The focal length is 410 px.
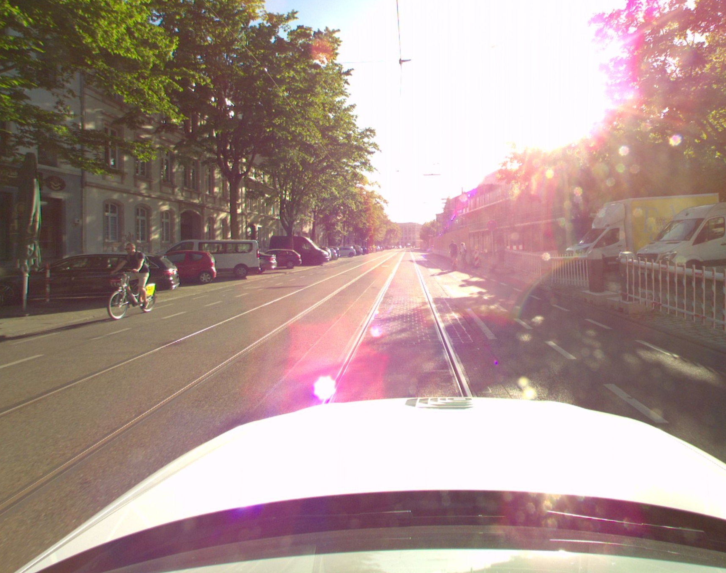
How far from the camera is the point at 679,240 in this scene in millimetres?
11405

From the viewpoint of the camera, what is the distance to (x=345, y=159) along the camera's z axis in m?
32.7

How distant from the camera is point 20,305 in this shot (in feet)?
39.7

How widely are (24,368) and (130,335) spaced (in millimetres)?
1933

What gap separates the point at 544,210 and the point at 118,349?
110 feet

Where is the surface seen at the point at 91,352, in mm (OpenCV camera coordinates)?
(-3930, 924, 7022)

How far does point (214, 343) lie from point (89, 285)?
29.1 ft

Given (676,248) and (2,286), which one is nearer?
(676,248)

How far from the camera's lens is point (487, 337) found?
6726mm

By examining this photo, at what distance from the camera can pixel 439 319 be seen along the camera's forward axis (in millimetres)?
8516

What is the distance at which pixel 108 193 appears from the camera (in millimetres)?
21961

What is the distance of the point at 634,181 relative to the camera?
794 inches

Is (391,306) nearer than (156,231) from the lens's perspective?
Yes

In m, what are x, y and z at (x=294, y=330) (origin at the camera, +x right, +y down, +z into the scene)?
(-1.15, 0.76, 7.89)

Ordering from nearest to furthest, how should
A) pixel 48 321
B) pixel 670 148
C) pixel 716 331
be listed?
pixel 716 331, pixel 48 321, pixel 670 148

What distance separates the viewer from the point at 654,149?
19.0 metres

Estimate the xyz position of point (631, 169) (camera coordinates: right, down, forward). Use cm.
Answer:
(1508, -639, 2024)

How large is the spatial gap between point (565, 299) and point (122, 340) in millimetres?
10176

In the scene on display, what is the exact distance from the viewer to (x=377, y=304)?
1093 cm

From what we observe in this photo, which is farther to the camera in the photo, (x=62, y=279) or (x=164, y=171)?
(x=164, y=171)

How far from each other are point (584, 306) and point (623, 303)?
132 centimetres

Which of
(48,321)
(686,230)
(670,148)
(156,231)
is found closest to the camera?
(48,321)

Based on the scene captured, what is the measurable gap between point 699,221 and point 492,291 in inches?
281
